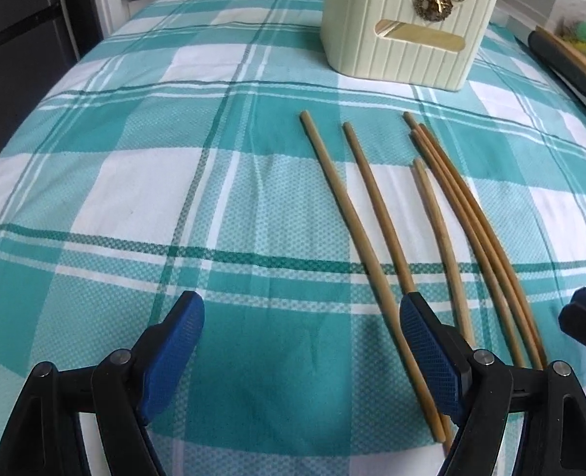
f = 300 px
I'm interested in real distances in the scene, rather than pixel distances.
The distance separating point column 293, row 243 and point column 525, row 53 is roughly 72.4 cm.
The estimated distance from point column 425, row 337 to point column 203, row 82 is 26.4 cm.
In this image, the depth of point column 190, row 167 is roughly 18.5 cm.
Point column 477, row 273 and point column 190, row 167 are 19.3 cm apart.
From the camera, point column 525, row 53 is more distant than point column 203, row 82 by 18.8 cm.
